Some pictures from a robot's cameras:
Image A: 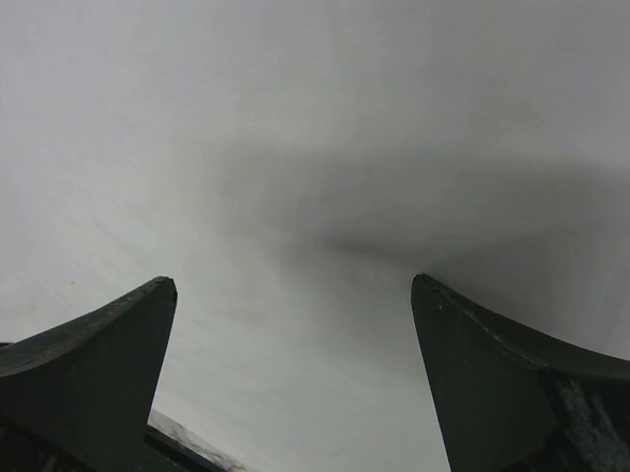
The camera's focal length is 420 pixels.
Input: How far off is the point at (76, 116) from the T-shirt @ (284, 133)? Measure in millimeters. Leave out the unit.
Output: 129
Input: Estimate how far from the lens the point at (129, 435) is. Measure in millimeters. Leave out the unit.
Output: 111
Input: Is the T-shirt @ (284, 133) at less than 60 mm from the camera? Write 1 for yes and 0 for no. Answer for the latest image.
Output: 0
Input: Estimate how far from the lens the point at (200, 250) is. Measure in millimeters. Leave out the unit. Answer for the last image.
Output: 205
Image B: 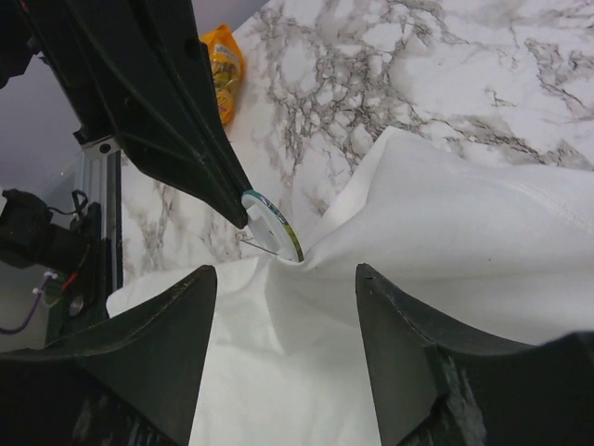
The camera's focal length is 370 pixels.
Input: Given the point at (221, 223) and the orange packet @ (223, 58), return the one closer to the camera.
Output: point at (221, 223)
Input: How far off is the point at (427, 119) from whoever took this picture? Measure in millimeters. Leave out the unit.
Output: 349
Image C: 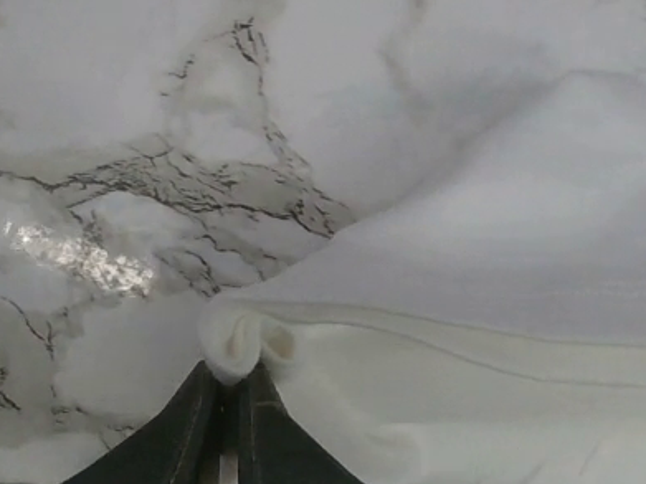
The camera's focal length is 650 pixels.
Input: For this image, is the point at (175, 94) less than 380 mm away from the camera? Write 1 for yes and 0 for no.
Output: 1
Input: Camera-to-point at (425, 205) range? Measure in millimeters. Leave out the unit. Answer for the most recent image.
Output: 189
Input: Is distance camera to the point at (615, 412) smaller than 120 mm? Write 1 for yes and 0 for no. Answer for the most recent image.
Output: 0
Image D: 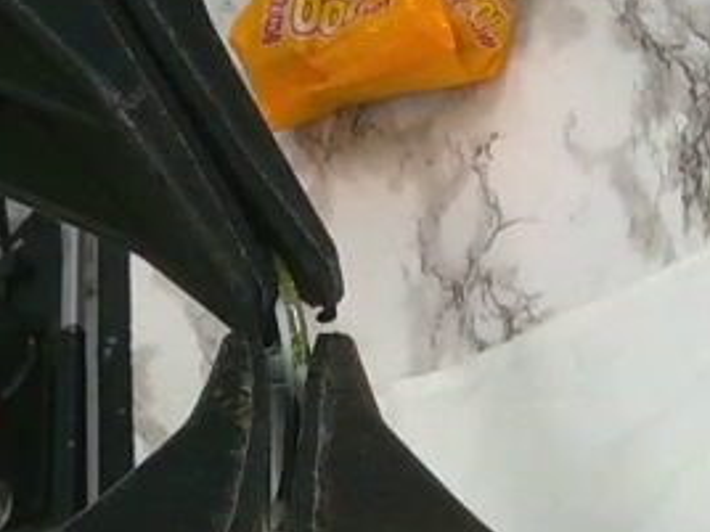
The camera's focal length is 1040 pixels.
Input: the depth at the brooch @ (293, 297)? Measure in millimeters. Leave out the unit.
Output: 146
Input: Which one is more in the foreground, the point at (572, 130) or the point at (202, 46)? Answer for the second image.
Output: point at (202, 46)
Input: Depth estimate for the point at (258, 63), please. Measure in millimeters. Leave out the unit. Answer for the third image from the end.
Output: 544
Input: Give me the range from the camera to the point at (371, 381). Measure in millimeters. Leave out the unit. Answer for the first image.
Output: 184
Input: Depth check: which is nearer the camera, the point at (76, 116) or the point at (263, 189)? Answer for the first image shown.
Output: point at (263, 189)
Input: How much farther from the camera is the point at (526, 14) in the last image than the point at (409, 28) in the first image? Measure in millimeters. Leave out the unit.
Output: 418
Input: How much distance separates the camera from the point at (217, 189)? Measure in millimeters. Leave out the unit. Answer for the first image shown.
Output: 182
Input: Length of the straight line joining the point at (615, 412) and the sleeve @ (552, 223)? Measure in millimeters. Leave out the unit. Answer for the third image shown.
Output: 58
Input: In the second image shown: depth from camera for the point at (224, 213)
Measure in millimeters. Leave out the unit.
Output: 179
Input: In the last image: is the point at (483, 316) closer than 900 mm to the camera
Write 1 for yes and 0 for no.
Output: 1
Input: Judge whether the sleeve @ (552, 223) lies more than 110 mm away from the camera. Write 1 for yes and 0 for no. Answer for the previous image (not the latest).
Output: 1
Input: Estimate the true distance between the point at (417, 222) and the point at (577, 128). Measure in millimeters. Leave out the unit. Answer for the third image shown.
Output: 57
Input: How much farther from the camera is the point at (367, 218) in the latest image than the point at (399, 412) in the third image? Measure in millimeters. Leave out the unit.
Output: 338
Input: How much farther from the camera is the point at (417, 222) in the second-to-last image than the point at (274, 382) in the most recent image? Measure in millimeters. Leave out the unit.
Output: 66
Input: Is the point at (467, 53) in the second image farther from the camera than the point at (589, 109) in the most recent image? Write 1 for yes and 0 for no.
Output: 0
